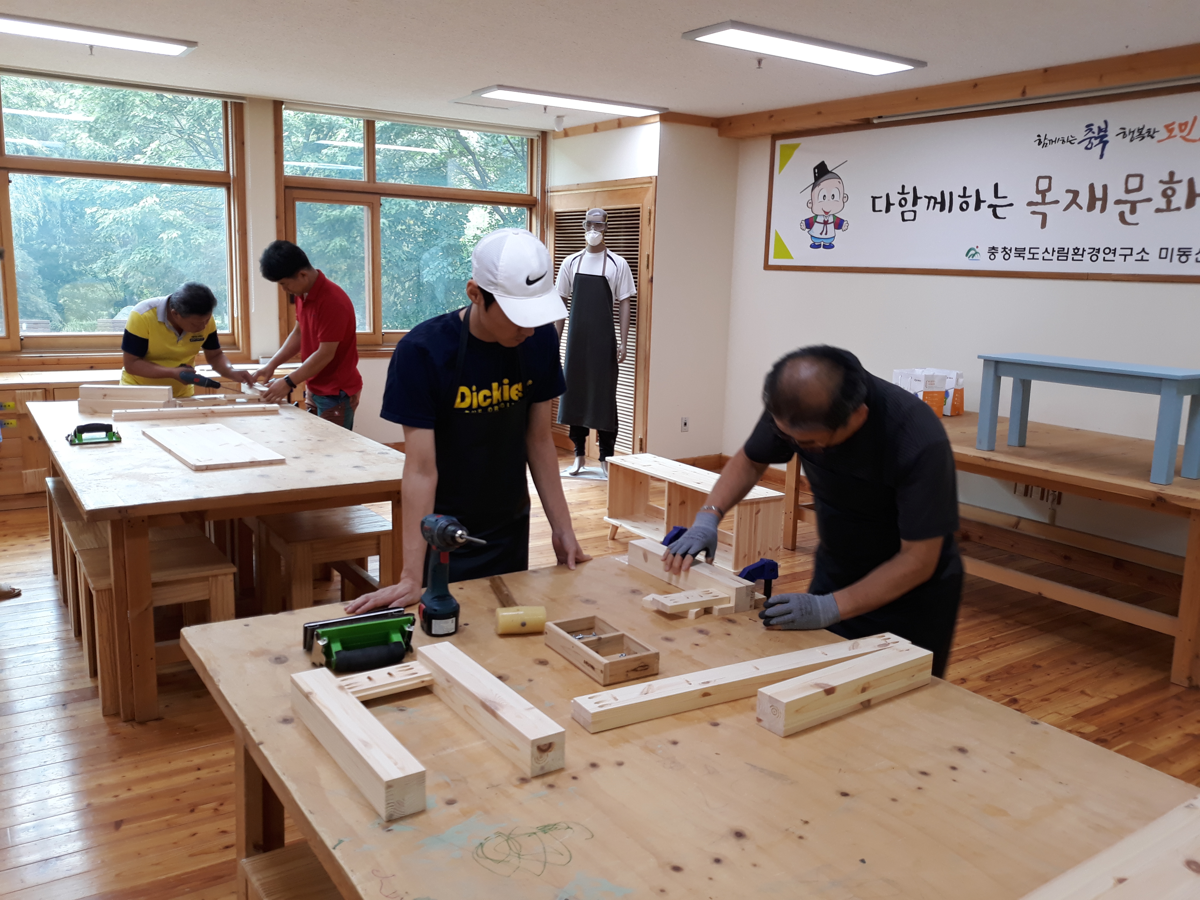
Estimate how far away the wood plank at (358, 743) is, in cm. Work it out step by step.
Edges: (302, 671), (418, 811)
Actual size ~ 28.1 cm
Size in the image = sqrt((418 - 302)**2 + (811 - 671)**2) = 182 px
Focal length ~ 940 px
Distance = focal length * actual size / size in the image = 940 * 28.1 / 182 = 145.1 cm
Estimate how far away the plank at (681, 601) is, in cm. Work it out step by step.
Edges: (643, 605), (729, 596)
Actual size ~ 19.5 cm
Size in the image = sqrt((729 - 643)**2 + (605 - 596)**2) = 86 px
Distance = focal length * actual size / size in the image = 940 * 19.5 / 86 = 213.1 cm
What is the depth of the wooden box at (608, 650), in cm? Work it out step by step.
Edges: (547, 622), (645, 676)
Actual size ~ 22.3 cm
Size in the image = sqrt((645 - 547)**2 + (676 - 622)**2) = 112 px
Distance = focal length * actual size / size in the image = 940 * 22.3 / 112 = 187.2 cm
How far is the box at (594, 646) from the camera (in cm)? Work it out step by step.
Edges: (547, 622), (646, 676)
Actual size ~ 22.3 cm
Size in the image = sqrt((646 - 547)**2 + (676 - 622)**2) = 113 px
Distance = focal length * actual size / size in the image = 940 * 22.3 / 113 = 185.5 cm
